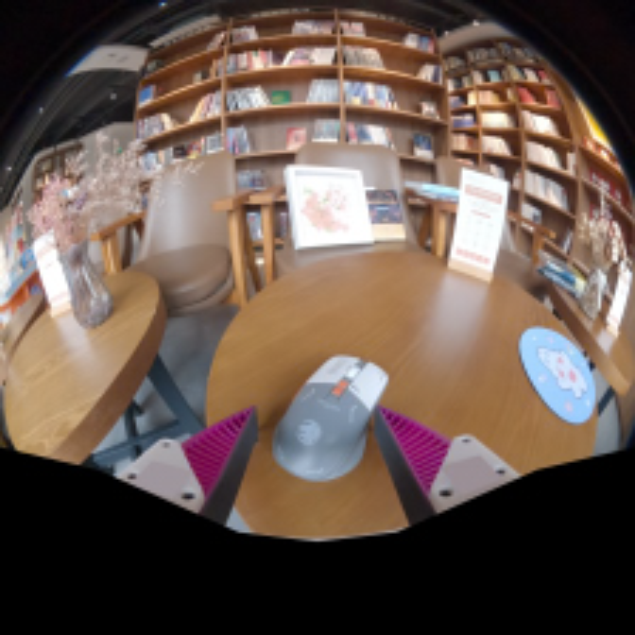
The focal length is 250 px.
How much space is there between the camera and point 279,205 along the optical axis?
1.75 meters

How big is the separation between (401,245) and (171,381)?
33.30 inches

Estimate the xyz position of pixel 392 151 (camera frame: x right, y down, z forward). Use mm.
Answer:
(323, -712, 862)

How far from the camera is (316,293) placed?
0.38m

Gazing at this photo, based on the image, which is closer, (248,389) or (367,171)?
(248,389)

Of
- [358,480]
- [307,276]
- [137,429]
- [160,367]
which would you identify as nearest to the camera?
[358,480]

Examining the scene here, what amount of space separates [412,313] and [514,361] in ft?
0.55

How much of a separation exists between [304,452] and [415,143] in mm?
2150

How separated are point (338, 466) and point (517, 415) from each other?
200 mm

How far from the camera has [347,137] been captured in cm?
145.0

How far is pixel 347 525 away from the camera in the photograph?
0.13 m

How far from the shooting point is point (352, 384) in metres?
0.19

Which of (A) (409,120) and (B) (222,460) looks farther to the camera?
(A) (409,120)

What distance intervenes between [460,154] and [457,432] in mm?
3895

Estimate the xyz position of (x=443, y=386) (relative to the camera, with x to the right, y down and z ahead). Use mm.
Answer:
(131, 73, 227)

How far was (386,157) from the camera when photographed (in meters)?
0.86

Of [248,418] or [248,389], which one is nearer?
[248,418]

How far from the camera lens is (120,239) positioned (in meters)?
0.84

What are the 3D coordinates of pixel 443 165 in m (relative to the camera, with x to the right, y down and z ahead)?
(0.577, -0.691, 0.870)

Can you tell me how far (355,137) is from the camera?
1.42m

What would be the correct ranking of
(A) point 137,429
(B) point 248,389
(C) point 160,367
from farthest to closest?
(A) point 137,429 > (C) point 160,367 > (B) point 248,389

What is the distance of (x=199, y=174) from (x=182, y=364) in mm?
838

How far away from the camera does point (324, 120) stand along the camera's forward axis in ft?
4.45
